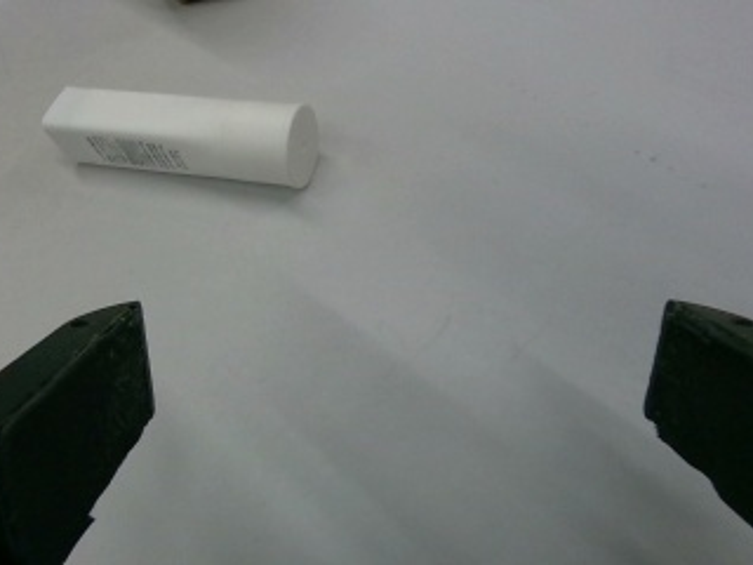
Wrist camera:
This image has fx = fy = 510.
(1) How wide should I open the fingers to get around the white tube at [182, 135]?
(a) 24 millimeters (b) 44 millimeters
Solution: a
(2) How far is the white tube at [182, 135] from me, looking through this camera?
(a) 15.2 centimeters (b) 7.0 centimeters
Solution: a
